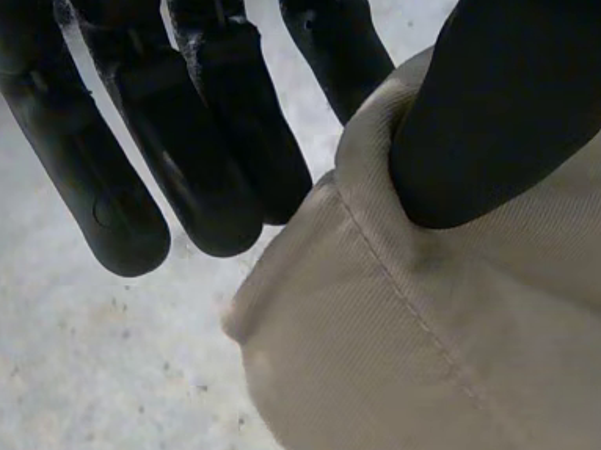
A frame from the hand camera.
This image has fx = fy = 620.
camera depth of pixel column 146, row 309 (centimeters) = 73.7
pixel column 211, row 323/pixel column 54, row 268 closer to camera = pixel column 211, row 323
camera-to-pixel column 222, row 419 distance (centimeters) = 61.1
viewer distance to pixel column 18, row 309 (centimeters) = 79.9
pixel column 416, row 50 to pixel column 324, row 157 dist (centimeters) = 23.6
viewer distance to pixel column 416, row 50 (centimeters) = 93.7
distance from camera to pixel column 324, row 157 (centimeters) = 84.9
